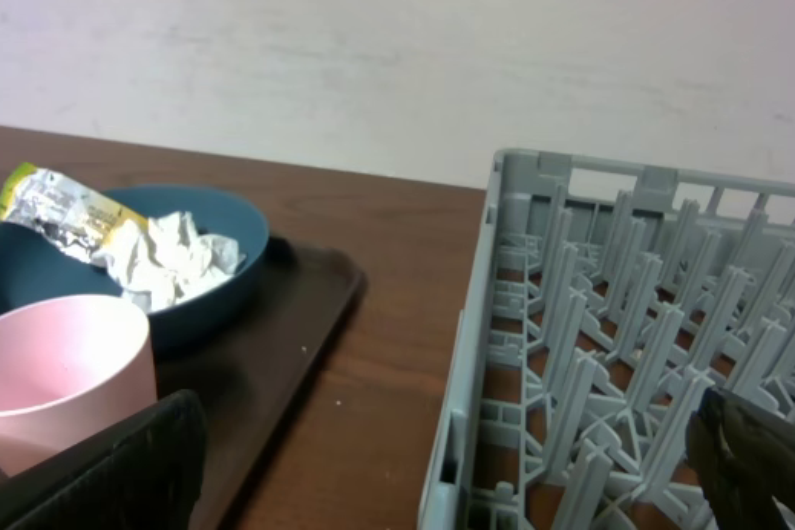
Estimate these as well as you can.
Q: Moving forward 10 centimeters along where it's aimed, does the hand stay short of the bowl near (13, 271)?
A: yes
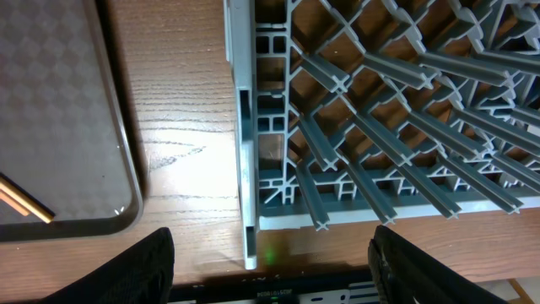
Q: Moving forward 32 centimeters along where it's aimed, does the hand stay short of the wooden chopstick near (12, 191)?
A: no
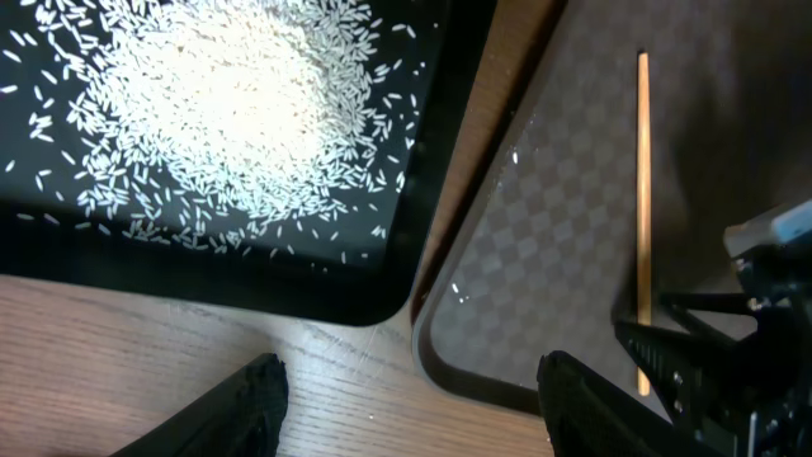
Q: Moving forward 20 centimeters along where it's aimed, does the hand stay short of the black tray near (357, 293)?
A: no
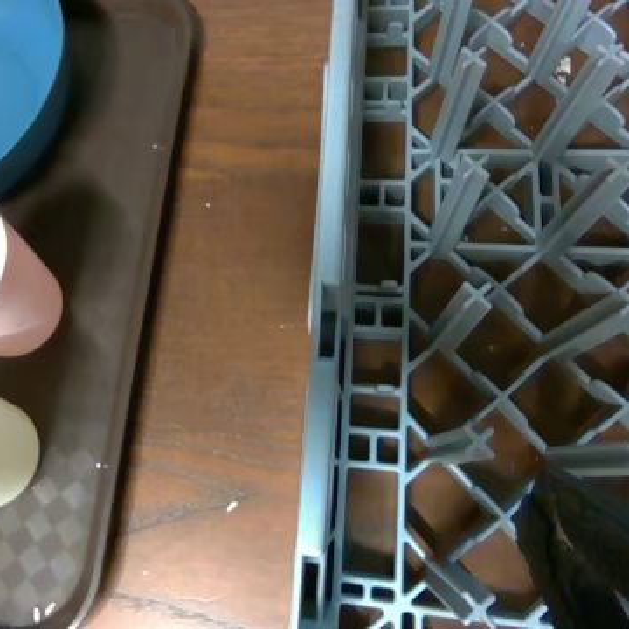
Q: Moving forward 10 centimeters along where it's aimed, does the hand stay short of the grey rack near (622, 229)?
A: yes
